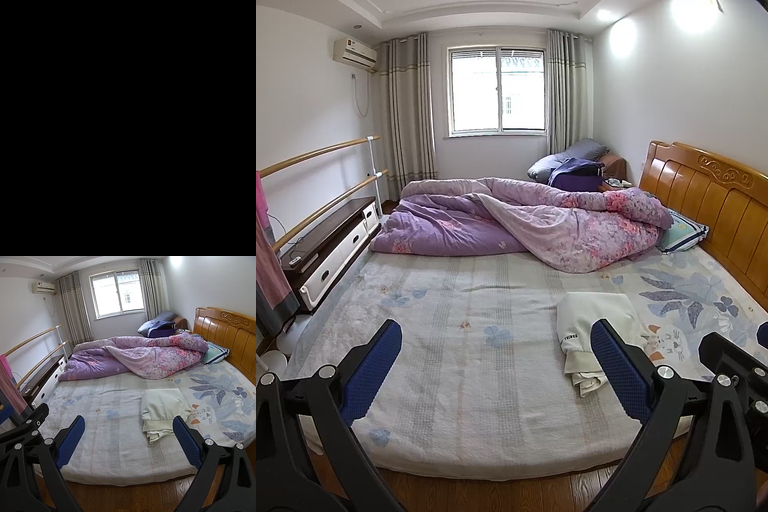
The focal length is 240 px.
Is pixel column 621, row 372 nearer to the camera than pixel column 363, row 435, or the other way round?

pixel column 621, row 372

Is pixel column 343, row 176 nearer to the camera than the low cabinet near column 334, row 247, or the other way round?

the low cabinet near column 334, row 247

Is the bed near column 465, row 355 nearer to the camera than the rumpled purple floral quilt near column 518, row 223, or the other way round?

the bed

Is pixel column 524, row 250 nearer to the camera than pixel column 372, row 294, or the other way round?

pixel column 372, row 294

How much distance separates the camera from pixel column 375, row 161?

around 274.0 cm

